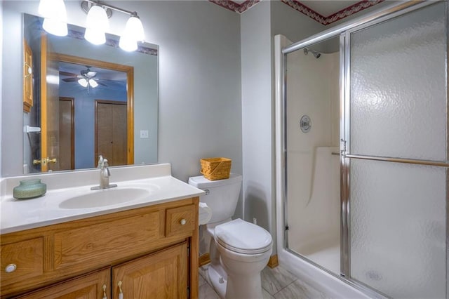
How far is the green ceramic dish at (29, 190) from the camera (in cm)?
104.8
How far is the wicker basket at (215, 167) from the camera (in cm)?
161.8
